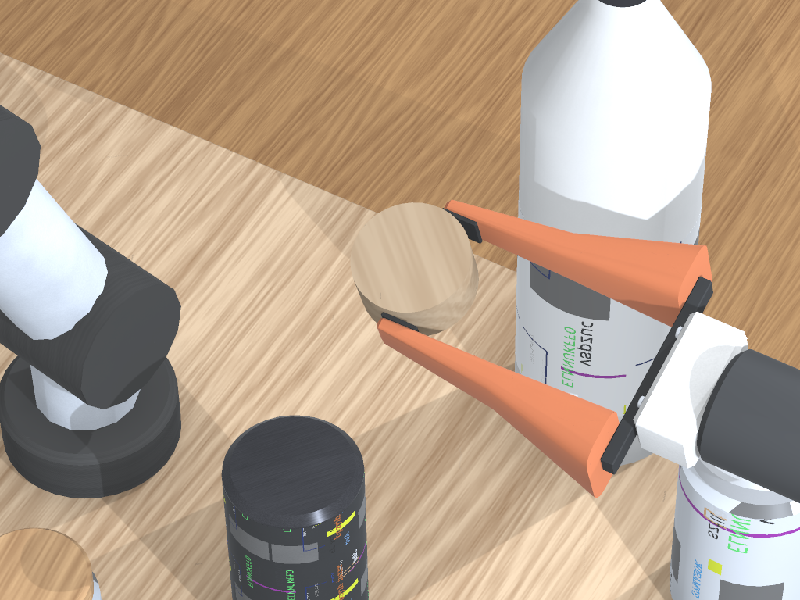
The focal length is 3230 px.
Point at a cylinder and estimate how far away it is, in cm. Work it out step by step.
Pixel: (415, 266)
Opposite edges: (393, 206), (435, 332)
Apparent size = sqrt((435 - 393)^2 + (332 - 206)^2) = 133 px
True size: about 5.6 cm
Depth = focal length * true size / apparent size = 3230 * 5.6 / 133 = 136.0 cm
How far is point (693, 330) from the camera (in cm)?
131.1
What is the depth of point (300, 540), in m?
1.482
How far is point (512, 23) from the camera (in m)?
2.716
